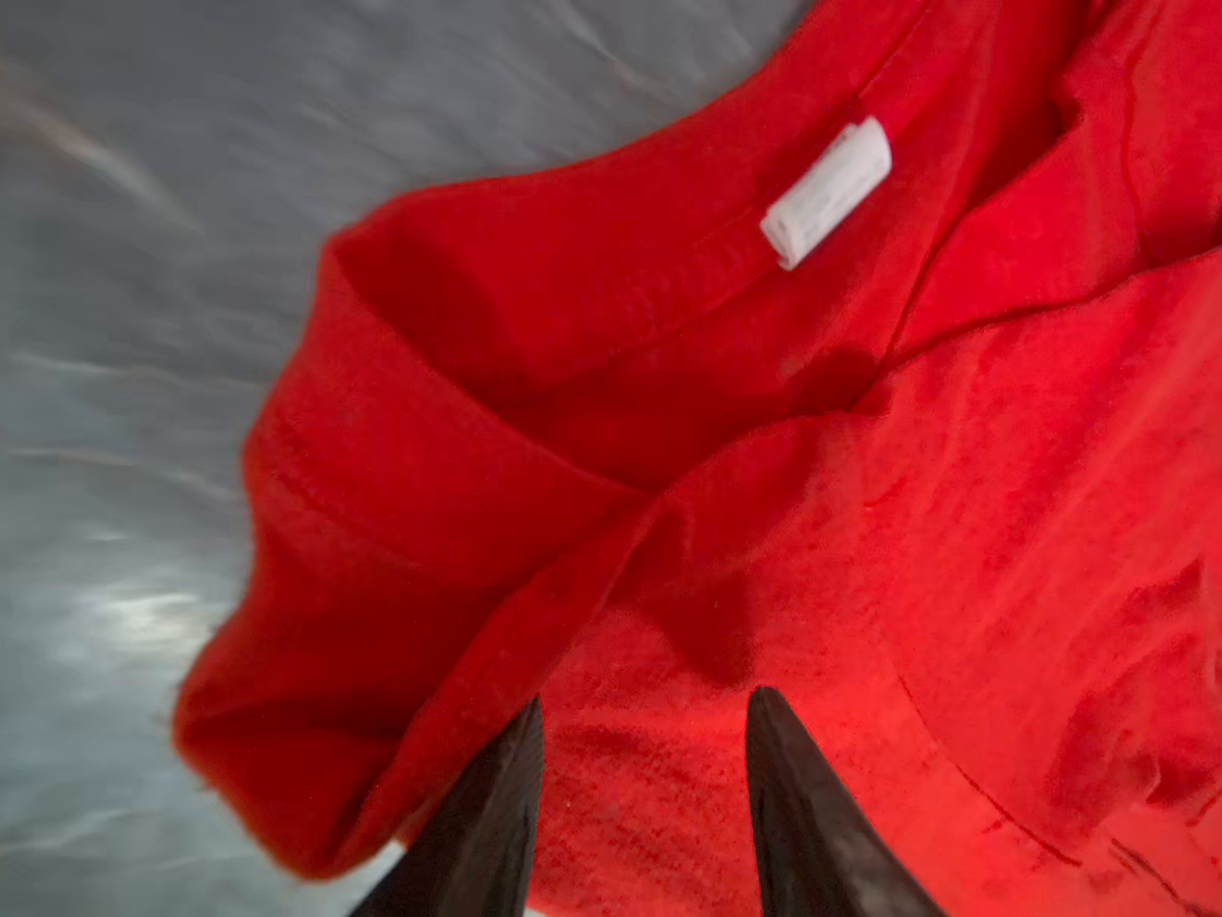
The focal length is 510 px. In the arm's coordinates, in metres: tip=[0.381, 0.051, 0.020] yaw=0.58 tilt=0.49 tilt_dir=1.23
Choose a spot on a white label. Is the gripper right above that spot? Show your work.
White label: pixel (855, 160)
Where the gripper would land: (626, 710)
Offset right in the picture ~ 0.043 m
Offset up in the picture ~ 0.097 m
Picture right, in the arm's axes = (cos(yaw), sin(yaw)) = (cos(0.58), sin(0.58)) = (0.836, 0.548)
Picture up, in the arm's axes = (-sin(yaw), cos(yaw)) = (-0.548, 0.836)
Move = offset right * picture right + offset up * picture up = 0.043 * (0.836, 0.548) + 0.097 * (-0.548, 0.836) = (-0.017, 0.105) m
New position = tip + move = (0.381, 0.051) + (-0.017, 0.105) = (0.364, 0.156) m
Length of the move = sqrt((-0.017)**2 + 0.105**2) = 0.106 m
Lined up (within 0.02 m)? 0.106 >= 0.02, so no
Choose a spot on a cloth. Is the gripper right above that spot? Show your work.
Cloth: pixel (927, 479)
Where the gripper would land: (626, 710)
Offset right in the picture ~ 0.072 m
Offset up in the picture ~ 0.037 m
Picture right, in the arm's axes = (cos(yaw), sin(yaw)) = (cos(0.58), sin(0.58)) = (0.836, 0.548)
Picture up, in the arm's axes = (-sin(yaw), cos(yaw)) = (-0.548, 0.836)
Move = offset right * picture right + offset up * picture up = 0.072 * (0.836, 0.548) + 0.037 * (-0.548, 0.836) = (0.040, 0.070) m
New position = tip + move = (0.381, 0.051) + (0.040, 0.070) = (0.421, 0.121) m
Length of the move = sqrt(0.040**2 + 0.070**2) = 0.081 m
Lined up (within 0.02 m)? 0.081 >= 0.02, so no
